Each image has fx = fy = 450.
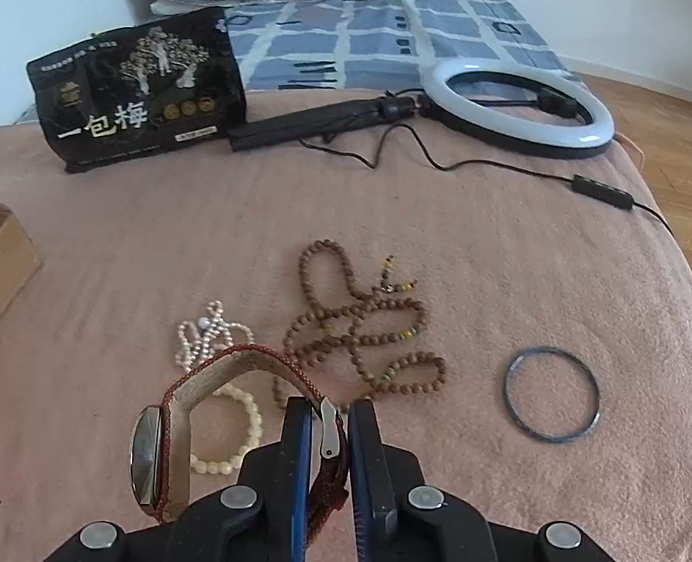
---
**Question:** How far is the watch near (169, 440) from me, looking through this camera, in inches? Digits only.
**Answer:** 4.2

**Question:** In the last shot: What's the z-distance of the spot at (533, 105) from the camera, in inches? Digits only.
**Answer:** 21.1

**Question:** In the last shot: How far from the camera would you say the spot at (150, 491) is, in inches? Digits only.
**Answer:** 4.0

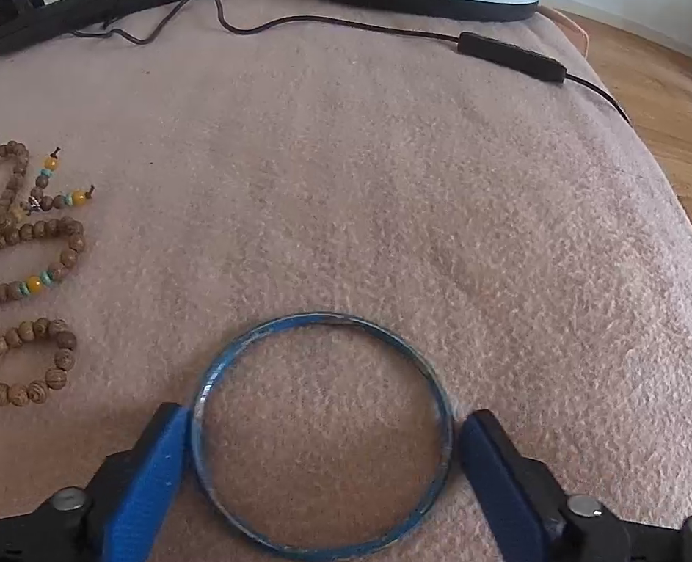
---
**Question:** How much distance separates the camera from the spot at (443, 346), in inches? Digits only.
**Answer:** 5.2

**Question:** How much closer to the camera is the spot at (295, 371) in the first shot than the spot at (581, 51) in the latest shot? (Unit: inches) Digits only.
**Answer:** 8.1

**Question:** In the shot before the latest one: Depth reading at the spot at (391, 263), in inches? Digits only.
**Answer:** 13.7

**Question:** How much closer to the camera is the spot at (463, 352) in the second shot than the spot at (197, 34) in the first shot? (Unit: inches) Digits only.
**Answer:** 10.6

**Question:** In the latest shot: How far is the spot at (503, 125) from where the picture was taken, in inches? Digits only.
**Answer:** 7.9

